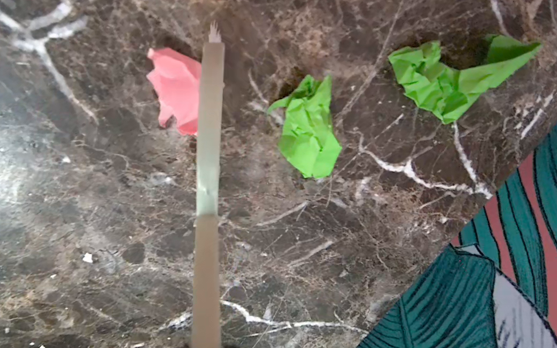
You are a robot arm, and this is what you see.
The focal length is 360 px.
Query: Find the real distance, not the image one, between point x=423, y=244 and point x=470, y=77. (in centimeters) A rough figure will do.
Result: 17
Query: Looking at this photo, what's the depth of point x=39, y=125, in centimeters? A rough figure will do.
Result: 16
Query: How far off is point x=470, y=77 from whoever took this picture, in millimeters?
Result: 264
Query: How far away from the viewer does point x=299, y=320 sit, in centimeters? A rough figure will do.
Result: 35
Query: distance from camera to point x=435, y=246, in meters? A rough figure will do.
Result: 0.39
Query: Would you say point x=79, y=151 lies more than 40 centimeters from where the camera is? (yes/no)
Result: no
